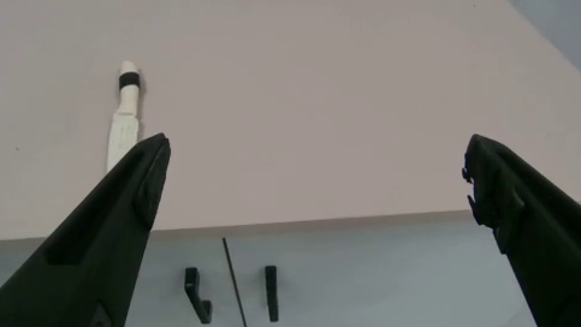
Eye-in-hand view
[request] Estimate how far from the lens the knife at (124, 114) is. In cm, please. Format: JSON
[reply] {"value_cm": 37.4}
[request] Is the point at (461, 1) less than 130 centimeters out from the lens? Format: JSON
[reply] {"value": true}
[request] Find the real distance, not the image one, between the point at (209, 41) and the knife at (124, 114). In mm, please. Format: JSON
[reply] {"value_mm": 143}
